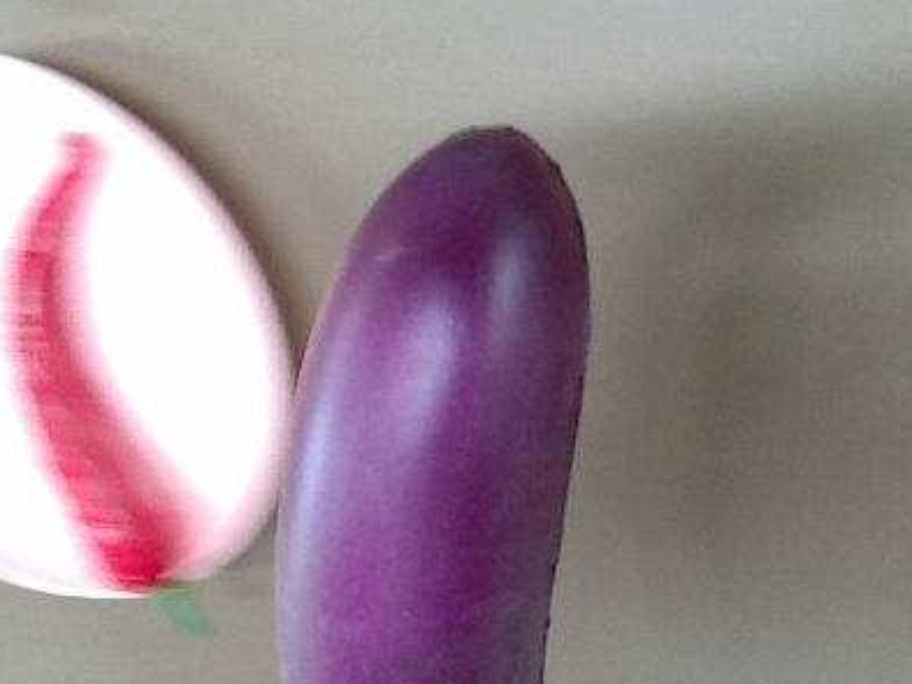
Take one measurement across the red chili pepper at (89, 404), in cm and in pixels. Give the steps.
Physical span: about 14.2 cm
Edge pixels: (44, 189), (128, 590)
Span in pixels = sqrt((128 - 44)^2 + (590 - 189)^2) = 410 px
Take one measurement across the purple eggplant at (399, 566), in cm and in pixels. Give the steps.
Physical span: about 3.6 cm
Edge pixels: (280, 556), (552, 581)
Span in pixels = sqrt((552 - 280)^2 + (581 - 556)^2) = 273 px
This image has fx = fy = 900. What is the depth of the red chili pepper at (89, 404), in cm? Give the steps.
Depth = focal length * physical span / span in pixels = 900 * 14.2 / 410 = 31.2 cm
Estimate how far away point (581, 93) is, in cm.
25.5
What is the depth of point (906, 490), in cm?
28.6
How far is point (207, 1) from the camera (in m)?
0.266
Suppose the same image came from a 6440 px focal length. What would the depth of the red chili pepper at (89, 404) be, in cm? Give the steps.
Depth = focal length * physical span / span in pixels = 6440 * 14.2 / 410 = 223.0 cm
